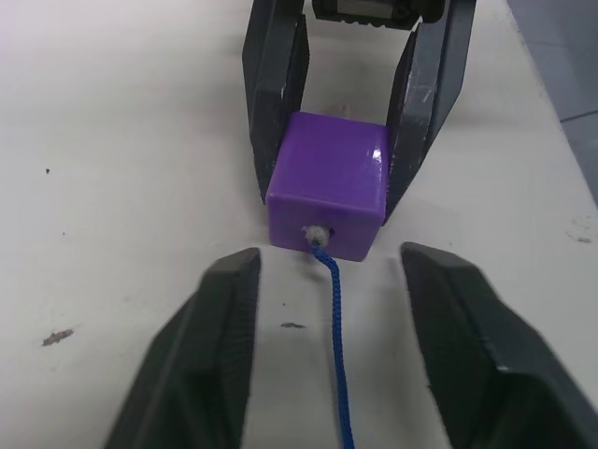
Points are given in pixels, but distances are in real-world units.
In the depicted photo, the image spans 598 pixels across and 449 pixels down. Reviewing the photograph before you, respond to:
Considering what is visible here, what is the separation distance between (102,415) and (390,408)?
0.068 m

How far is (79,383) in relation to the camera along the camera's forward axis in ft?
0.290

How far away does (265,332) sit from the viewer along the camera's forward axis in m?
0.096

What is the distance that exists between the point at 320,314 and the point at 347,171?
0.039 m

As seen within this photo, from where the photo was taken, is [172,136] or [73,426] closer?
[73,426]

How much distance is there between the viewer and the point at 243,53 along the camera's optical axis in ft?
0.326

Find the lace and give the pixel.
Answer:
[337, 346]

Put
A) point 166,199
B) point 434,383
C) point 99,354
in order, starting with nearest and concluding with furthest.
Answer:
point 434,383
point 99,354
point 166,199

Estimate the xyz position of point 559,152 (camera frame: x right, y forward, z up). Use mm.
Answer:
(96, 135, 27)

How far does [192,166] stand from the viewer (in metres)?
0.122

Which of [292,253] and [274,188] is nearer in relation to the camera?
[274,188]

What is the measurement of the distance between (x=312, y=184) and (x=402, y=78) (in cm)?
3.8

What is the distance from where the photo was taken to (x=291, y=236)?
3.99 inches

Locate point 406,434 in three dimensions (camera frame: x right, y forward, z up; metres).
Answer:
(0.025, 0.084, -0.049)

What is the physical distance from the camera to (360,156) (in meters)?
0.093

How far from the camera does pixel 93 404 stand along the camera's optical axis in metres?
0.086

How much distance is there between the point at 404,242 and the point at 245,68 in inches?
2.60

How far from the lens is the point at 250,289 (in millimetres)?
83
